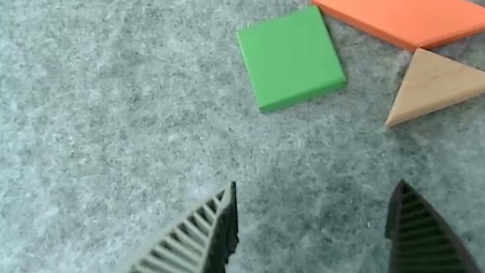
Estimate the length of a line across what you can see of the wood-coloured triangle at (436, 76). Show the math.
True size ≈ 2.1 cm
Edges: (428, 50), (447, 106)
Size in the image = sqrt((447 - 428)^2 + (106 - 50)^2) = 59 px
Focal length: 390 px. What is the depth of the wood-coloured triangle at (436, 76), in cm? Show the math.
Distance = focal length * true size / size in the image = 390 * 2.1 / 59 = 13.9 cm
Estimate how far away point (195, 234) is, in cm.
10.1
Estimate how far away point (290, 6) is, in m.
0.154
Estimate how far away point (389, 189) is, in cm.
13.6
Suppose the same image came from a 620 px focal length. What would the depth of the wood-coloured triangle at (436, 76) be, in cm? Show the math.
Distance = focal length * true size / size in the image = 620 * 2.1 / 59 = 22.1 cm
